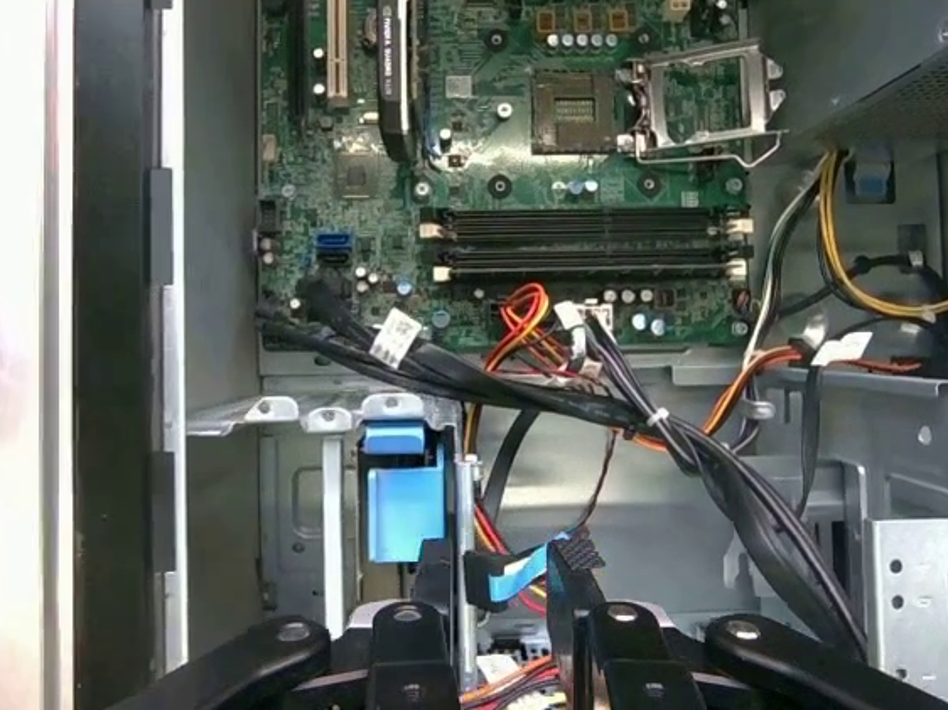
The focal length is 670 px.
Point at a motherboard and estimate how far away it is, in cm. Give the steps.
Location: (506, 93)
Edges: (262, 125), (759, 125)
Apparent size = 759 - 262 = 497 px
True size ≈ 24.1 cm
Distance from the camera = focal length × true size / apparent size = 670 × 24.1 / 497 = 32.5 cm
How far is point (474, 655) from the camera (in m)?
0.198
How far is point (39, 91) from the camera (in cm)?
35.1
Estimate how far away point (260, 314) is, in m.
0.302
